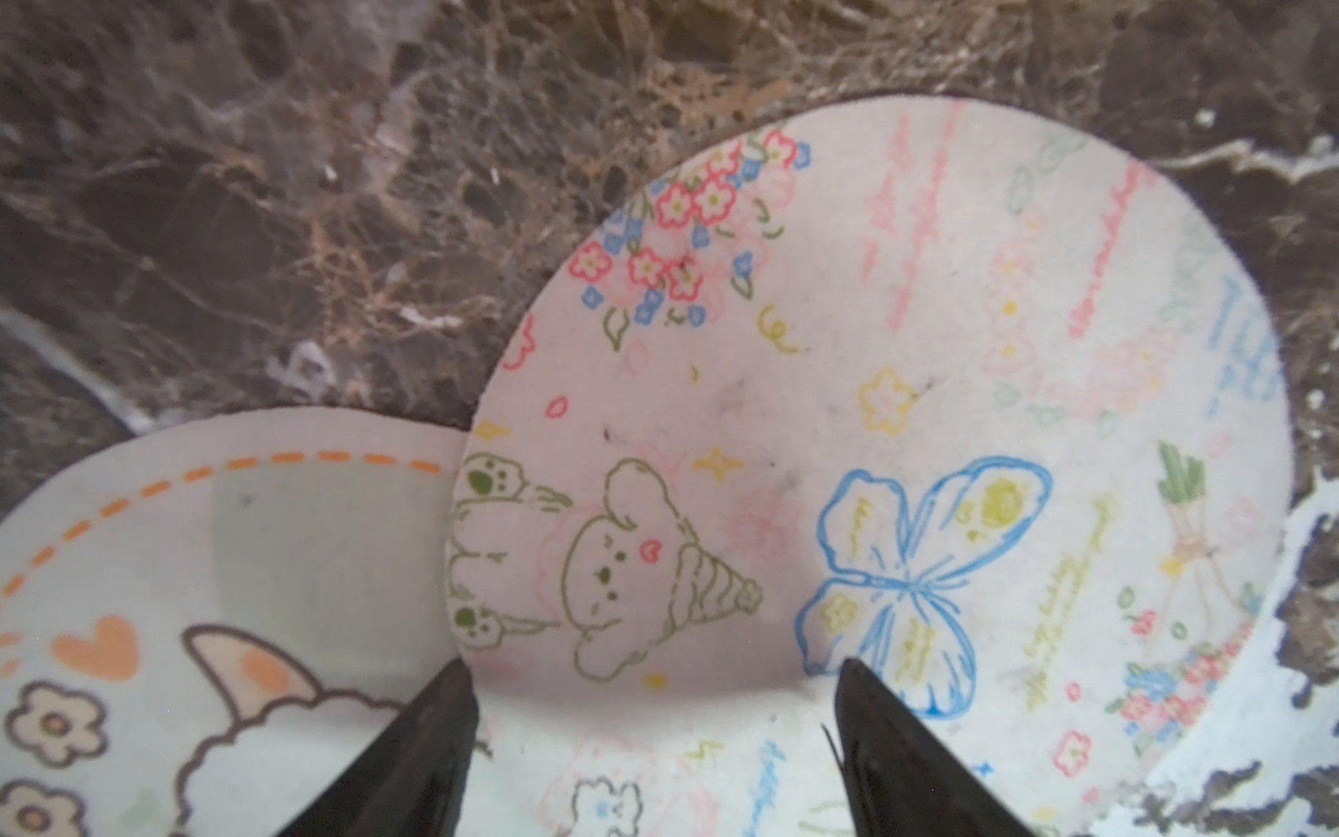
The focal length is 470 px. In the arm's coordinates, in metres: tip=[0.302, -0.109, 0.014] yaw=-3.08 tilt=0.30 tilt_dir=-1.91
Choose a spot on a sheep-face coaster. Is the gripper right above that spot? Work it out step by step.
Sheep-face coaster: pixel (225, 632)
Spot straight below the gripper: (659, 681)
Error right in the picture ≈ -0.081 m
Error up in the picture ≈ 0.014 m
Picture right, in the arm's axes = (cos(yaw), sin(yaw)) = (cos(-3.08), sin(-3.08)) = (-0.998, -0.062)
Picture up, in the arm's axes = (-sin(yaw), cos(yaw)) = (0.062, -0.998)
Move = error right × picture right + error up × picture up = -0.081 × (-0.998, -0.062) + 0.014 × (0.062, -0.998) = (0.082, -0.009) m
Target = tip + move = (0.302, -0.109) + (0.082, -0.009) = (0.384, -0.118) m
Length of the move = √(0.082² + (-0.009)²) = 0.082 m
Lined up (within 0.02 m)? 0.082 ≥ 0.02, so no
